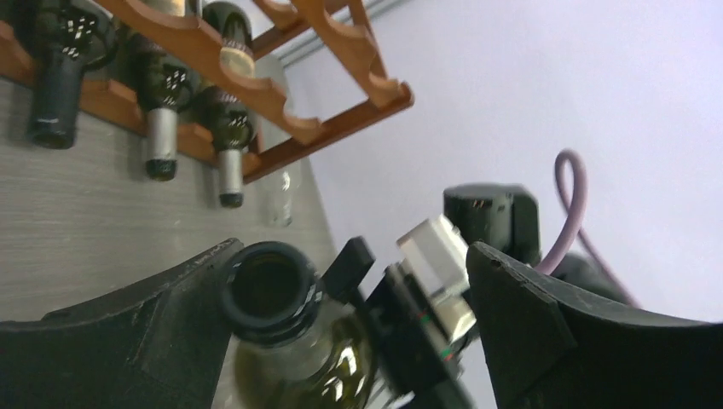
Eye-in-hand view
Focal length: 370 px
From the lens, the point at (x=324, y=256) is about 67.9 cm away.
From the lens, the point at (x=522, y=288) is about 10.0 cm away.
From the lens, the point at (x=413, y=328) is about 22.6 cm away.
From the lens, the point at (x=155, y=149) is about 35.9 cm away.
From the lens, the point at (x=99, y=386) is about 6.8 cm away.
